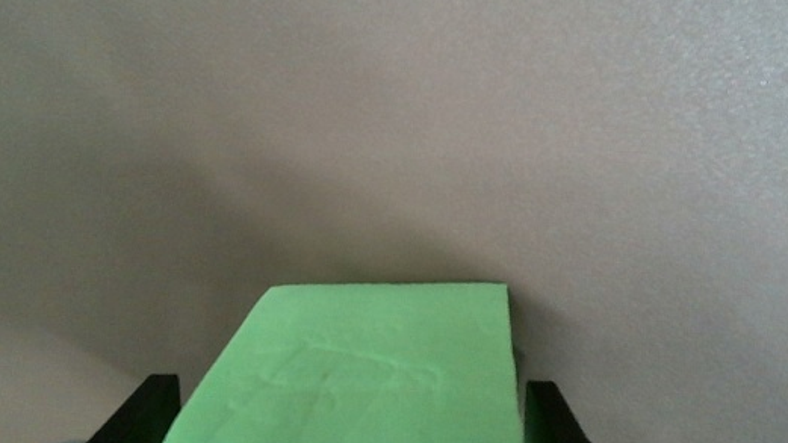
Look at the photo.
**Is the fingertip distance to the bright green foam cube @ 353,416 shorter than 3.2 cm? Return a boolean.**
false

